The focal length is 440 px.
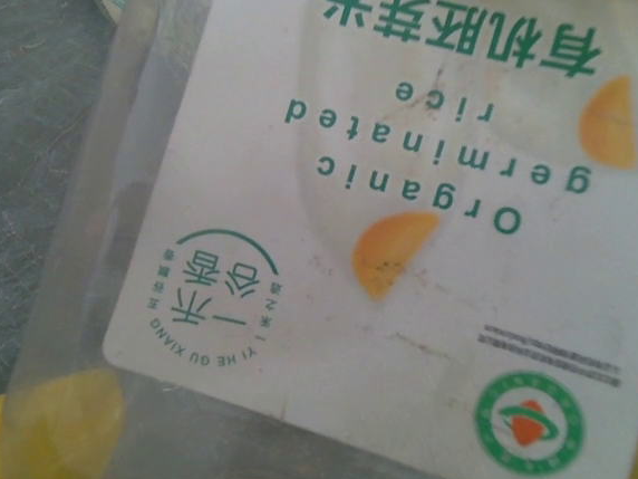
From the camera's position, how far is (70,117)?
0.835 ft

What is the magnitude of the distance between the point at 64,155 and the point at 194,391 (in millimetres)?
240

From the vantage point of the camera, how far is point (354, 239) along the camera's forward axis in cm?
5.1

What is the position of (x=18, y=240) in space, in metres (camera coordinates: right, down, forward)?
(-0.153, 0.001, 0.217)

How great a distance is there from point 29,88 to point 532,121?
29.8cm

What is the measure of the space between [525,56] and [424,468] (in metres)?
0.048

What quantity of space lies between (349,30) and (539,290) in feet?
0.120

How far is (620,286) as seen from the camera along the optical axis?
1.85 inches

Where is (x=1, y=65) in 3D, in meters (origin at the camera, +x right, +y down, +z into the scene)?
(-0.195, -0.107, 0.262)

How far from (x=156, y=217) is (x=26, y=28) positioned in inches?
12.38

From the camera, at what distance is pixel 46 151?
0.794 feet

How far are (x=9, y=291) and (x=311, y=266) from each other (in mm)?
216

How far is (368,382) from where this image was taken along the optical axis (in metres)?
0.050

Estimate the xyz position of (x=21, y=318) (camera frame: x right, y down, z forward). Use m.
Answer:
(-0.140, 0.037, 0.202)

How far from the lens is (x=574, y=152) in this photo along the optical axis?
0.162 ft

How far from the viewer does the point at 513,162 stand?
0.050 m

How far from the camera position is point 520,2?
2.01 inches

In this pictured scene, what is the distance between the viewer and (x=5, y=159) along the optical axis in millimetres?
235
